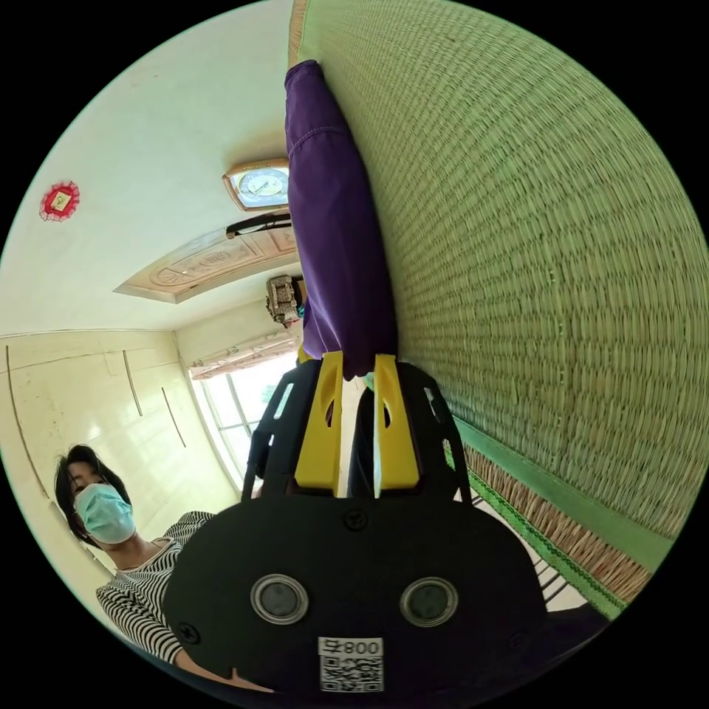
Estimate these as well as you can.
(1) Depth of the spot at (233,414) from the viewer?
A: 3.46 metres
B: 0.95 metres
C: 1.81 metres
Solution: A
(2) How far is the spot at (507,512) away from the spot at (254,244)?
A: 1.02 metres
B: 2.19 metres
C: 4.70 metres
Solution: B
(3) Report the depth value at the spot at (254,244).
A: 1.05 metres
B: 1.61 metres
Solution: B
